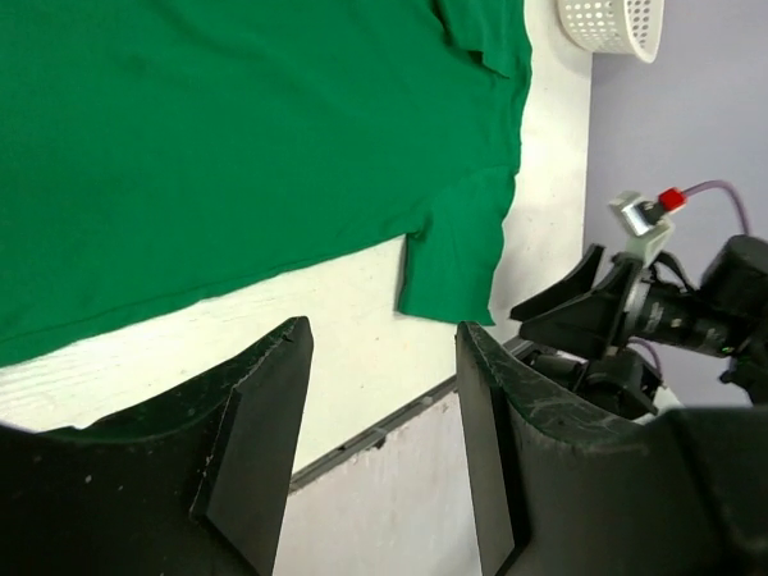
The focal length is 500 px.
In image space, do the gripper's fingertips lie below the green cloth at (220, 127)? yes
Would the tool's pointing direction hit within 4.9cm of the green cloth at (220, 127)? no
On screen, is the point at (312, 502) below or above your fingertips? below
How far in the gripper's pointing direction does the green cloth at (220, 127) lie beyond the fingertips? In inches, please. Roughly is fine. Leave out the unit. 5
